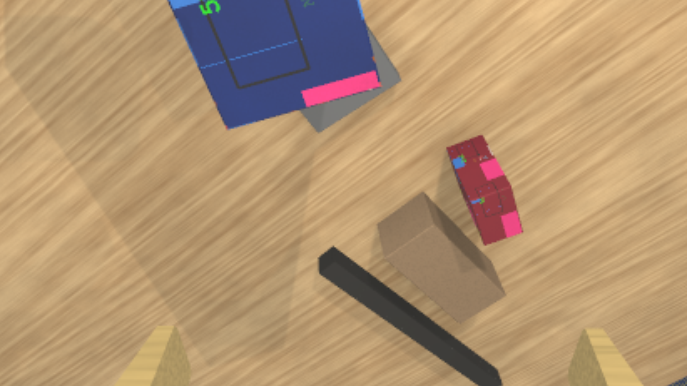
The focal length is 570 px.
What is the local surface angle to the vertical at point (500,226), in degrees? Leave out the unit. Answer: 90
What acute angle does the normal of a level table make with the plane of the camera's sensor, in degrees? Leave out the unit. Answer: 55
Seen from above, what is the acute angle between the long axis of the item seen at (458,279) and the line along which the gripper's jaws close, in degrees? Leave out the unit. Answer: 51
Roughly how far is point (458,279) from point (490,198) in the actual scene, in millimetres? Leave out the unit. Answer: 100
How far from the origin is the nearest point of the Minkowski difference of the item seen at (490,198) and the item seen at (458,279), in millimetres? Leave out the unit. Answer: 22
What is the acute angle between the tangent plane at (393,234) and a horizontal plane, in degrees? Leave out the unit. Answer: 90
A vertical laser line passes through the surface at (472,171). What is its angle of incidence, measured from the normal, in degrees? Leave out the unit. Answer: 90
